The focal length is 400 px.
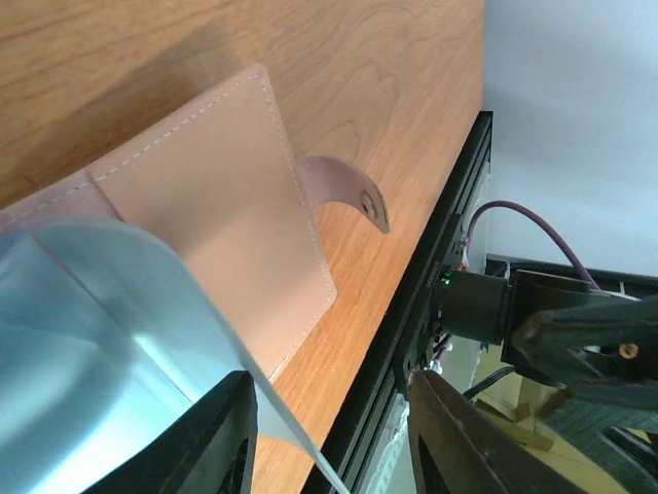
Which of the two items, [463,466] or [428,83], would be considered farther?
[428,83]

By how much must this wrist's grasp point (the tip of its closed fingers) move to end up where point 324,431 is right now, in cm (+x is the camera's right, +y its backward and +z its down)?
(-0.2, -13.4, 7.0)

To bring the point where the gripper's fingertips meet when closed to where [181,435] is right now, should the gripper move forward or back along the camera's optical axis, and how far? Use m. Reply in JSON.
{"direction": "back", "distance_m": 0.032}

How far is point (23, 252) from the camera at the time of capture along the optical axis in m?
0.079

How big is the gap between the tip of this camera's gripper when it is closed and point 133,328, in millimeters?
54

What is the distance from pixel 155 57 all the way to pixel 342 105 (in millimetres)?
106

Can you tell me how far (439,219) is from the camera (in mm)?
410

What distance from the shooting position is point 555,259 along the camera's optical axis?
668 mm

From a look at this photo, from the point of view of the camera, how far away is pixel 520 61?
1.650ft

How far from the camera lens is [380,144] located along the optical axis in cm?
24.2

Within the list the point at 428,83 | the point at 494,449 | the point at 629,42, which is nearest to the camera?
the point at 494,449

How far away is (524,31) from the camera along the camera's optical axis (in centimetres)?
48.1

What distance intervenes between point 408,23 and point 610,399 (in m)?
0.237

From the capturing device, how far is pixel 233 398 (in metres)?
0.079

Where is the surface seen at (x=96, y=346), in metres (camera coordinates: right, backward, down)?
(-0.056, -0.096, 0.024)

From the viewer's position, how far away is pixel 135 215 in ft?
0.328

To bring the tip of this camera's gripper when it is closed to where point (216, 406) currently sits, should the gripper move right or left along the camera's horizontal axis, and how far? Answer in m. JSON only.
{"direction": "left", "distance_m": 0.021}

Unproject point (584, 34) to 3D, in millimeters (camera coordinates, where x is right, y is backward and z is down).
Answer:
(298, -458, -246)

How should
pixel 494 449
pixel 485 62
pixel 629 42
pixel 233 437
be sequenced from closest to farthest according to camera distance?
pixel 494 449 < pixel 233 437 < pixel 629 42 < pixel 485 62

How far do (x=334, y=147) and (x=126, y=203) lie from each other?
115 millimetres

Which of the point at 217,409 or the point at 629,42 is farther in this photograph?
the point at 629,42

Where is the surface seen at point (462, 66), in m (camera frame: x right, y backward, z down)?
(0.133, -0.390, -0.177)

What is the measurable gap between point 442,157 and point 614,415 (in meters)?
0.302

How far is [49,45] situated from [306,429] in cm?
19.3

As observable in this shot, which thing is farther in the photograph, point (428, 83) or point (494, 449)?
point (428, 83)

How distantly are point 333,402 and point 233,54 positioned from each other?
0.620 ft

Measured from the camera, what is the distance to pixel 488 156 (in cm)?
59.7
